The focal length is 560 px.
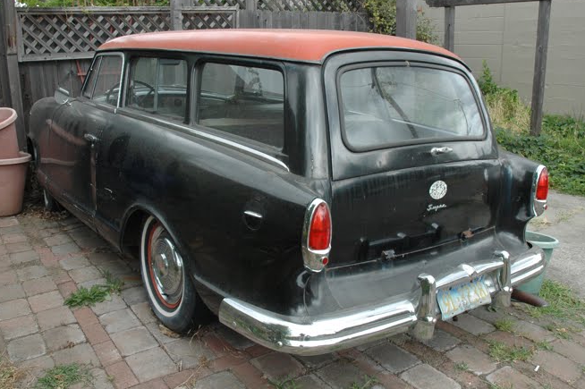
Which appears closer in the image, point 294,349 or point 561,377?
point 294,349

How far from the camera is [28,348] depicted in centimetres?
310

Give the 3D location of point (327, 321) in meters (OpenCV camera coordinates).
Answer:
(0.15, 0.54, 2.40)

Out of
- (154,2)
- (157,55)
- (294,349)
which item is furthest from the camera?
(154,2)

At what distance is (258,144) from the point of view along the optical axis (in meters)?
2.82

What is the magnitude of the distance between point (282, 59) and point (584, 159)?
514cm

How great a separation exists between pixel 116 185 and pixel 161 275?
0.68 m

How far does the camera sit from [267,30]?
3.08 meters

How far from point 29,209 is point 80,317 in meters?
2.53

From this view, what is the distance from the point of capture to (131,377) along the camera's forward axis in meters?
2.86

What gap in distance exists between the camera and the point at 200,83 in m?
3.22

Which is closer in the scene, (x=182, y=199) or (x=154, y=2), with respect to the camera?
(x=182, y=199)

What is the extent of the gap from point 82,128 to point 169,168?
55.2 inches

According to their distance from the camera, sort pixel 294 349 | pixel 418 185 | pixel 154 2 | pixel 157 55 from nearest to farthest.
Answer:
1. pixel 294 349
2. pixel 418 185
3. pixel 157 55
4. pixel 154 2

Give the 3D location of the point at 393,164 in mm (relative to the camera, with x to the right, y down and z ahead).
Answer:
(487, -144, 2741)

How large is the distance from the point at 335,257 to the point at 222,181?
0.66 meters

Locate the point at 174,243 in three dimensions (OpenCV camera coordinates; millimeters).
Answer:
(-653, 273, 3091)

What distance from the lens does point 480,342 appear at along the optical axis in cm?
330

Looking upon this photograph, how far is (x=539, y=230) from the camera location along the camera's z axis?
16.7 feet

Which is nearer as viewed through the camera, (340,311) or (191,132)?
(340,311)

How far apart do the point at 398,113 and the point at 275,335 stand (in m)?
1.34

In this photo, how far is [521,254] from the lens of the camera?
10.6ft

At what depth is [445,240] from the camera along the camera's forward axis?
302cm
